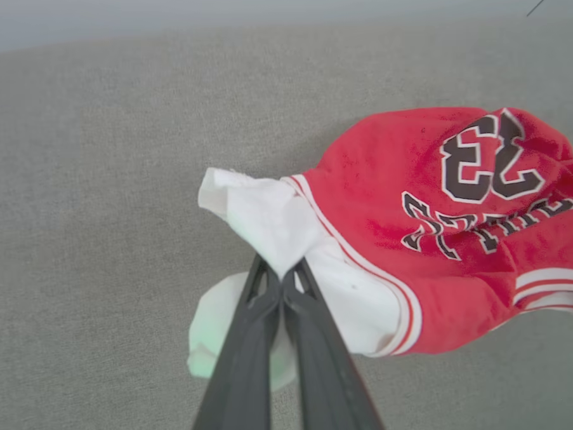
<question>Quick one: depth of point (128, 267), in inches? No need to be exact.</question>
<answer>10 in</answer>
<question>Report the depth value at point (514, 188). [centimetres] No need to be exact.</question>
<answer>25 cm</answer>
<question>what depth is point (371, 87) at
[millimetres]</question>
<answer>342 mm</answer>
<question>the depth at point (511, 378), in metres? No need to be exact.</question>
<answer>0.30 m</answer>
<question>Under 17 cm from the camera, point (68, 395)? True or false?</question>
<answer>false</answer>
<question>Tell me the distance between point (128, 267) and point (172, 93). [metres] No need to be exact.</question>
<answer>0.18 m</answer>
